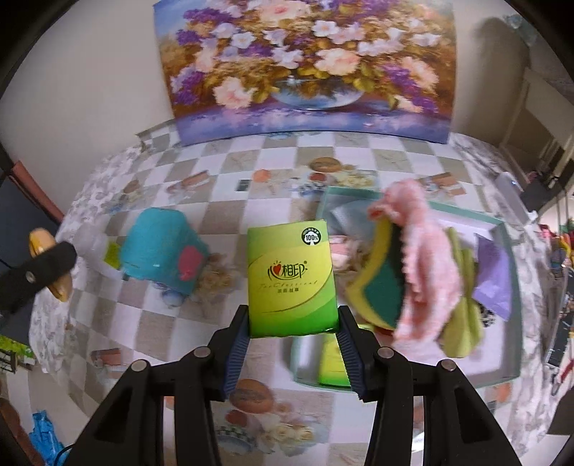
Operator: the depth at the teal soft toy at (161, 247) (centimeters)?
Robot: 19.4
Operator: From this vantage point, how far off is the yellow-green sponge at (377, 283) (centimeters)?
Robot: 17.8
Operator: What's the distance to the yellow-green cloth at (463, 319) from the camera position (centimeters)?
Robot: 16.4
Operator: Tell me how far into the scene the point at (378, 292) sits, measured from the camera. (in centimeters)
Robot: 17.6
Operator: Farther one, the green tissue pack at (291, 280) or the checkered tablecloth at (222, 201)?
Robot: checkered tablecloth
Operator: What is the distance between the camera and the point at (302, 63) (centimeters)?
Robot: 28.5
Operator: At what distance from the camera does the flower painting at (309, 68) appear (centimeters)?
Robot: 29.1
